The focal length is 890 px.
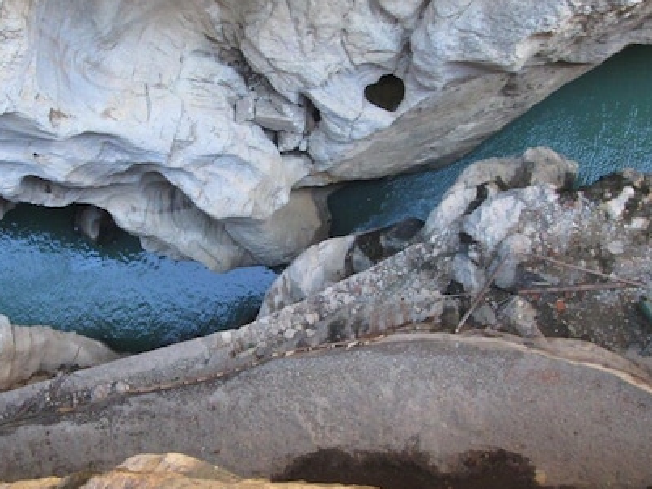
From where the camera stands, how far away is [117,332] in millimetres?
6860

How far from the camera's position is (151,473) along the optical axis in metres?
3.49

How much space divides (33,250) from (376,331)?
12.4ft

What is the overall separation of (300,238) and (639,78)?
254 centimetres

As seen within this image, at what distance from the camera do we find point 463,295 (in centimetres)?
436

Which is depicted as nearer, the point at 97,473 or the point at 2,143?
the point at 97,473

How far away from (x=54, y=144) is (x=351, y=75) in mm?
1846

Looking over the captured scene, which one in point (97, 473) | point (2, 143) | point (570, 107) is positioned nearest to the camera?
point (97, 473)

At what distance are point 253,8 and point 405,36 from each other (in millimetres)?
888

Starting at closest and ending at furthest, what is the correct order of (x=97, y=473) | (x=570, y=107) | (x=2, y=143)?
(x=97, y=473), (x=2, y=143), (x=570, y=107)

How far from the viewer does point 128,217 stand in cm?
630

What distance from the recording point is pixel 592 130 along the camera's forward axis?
625cm

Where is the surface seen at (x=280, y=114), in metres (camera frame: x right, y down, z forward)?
(-0.29, -0.84, 5.74)

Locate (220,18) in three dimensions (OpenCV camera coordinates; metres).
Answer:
(-0.63, -1.36, 5.34)

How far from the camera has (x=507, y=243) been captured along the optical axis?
434 cm

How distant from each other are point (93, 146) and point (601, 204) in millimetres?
2972

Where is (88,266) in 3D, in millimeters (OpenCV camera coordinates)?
(-1912, 176, 7055)

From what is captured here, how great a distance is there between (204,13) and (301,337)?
6.83ft

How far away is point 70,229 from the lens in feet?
23.3

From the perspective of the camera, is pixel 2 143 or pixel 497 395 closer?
pixel 497 395

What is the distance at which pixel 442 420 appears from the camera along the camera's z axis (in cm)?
388

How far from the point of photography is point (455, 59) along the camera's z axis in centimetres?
502

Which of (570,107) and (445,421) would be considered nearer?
(445,421)
